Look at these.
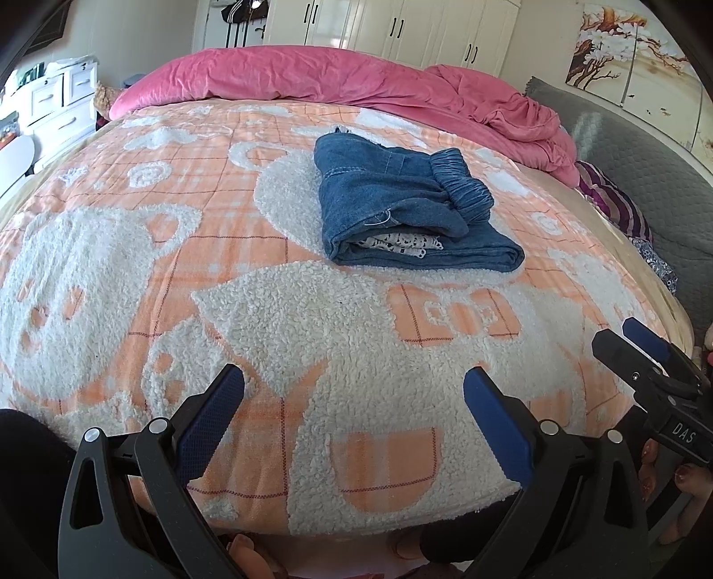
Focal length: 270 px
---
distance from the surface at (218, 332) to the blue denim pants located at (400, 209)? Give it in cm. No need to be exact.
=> 12 cm
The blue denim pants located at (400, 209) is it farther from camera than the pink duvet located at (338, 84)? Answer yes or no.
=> no
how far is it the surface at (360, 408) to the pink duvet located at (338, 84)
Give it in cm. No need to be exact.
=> 86 cm
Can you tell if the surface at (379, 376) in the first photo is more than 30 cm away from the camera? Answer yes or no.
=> no
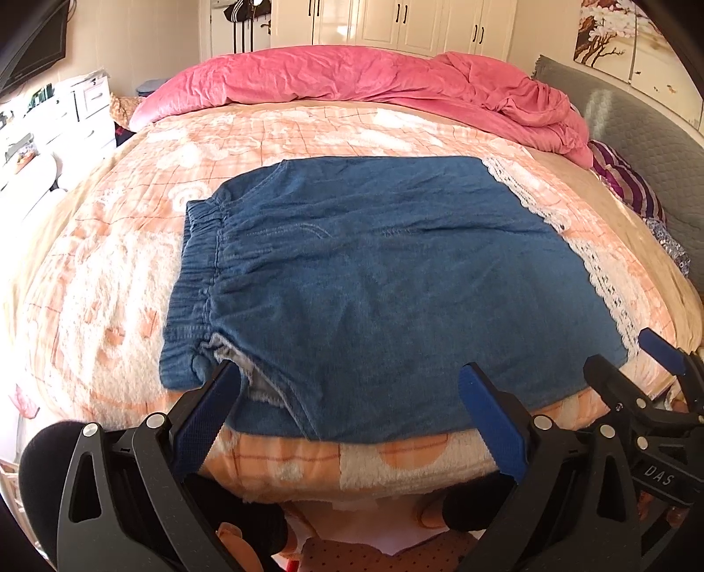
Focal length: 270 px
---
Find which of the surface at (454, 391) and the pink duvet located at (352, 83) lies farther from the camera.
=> the pink duvet located at (352, 83)
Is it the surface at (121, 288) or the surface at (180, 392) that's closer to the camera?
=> the surface at (180, 392)
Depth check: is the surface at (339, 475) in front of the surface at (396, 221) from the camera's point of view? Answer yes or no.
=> yes
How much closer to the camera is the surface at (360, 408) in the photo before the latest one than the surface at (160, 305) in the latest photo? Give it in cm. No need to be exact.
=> 6 cm
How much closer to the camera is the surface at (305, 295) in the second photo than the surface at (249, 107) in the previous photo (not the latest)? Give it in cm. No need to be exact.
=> 28 cm
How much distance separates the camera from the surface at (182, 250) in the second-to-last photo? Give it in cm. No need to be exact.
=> 16 cm
